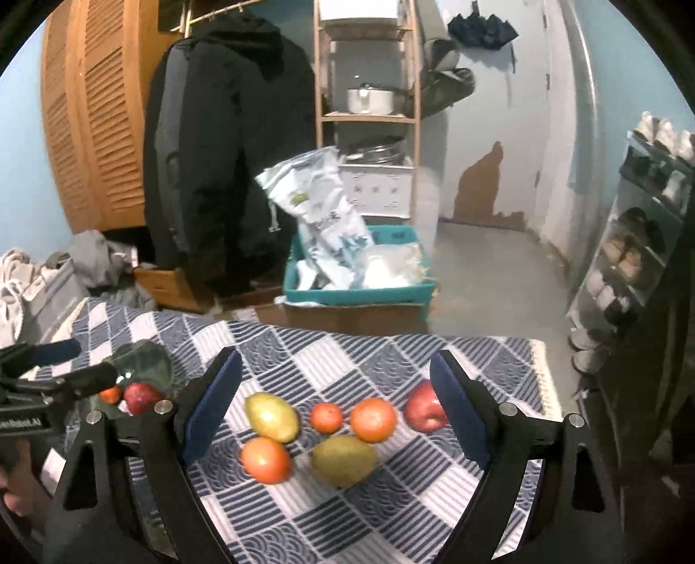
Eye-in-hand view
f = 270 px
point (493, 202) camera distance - 1.510 metres.
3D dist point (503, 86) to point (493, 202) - 0.758 metres.
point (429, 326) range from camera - 0.979 metres.
